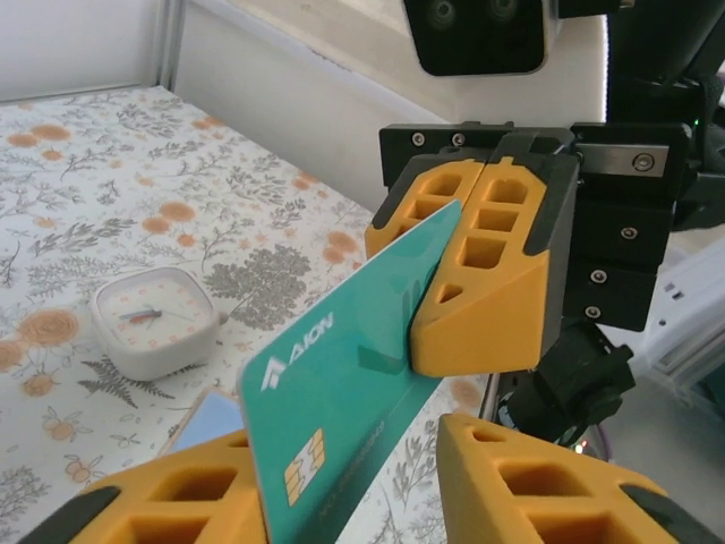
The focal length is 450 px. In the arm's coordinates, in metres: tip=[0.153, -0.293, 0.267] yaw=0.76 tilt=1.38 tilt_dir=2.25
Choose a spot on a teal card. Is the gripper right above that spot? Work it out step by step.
Teal card: at (331, 393)
Spot straight below the gripper: (366, 438)
Error right in the image ≈ -0.013 m
Error up in the image ≈ -0.004 m
Image right, in the arm's axes = (cos(yaw), sin(yaw)) = (cos(0.76), sin(0.76)) = (0.725, 0.689)
Image up, in the arm's axes = (-sin(yaw), cos(yaw)) = (-0.689, 0.725)
Move = error right × image right + error up × image up = -0.013 × (0.725, 0.689) + (-0.004) × (-0.689, 0.725) = (-0.007, -0.012) m
Target = tip + move = (0.153, -0.293) + (-0.007, -0.012) = (0.146, -0.305) m
Length of the move = √((-0.007)² + (-0.012)²) = 0.014 m
Lined up (within 0.02 m)? 0.014 < 0.02, so yes
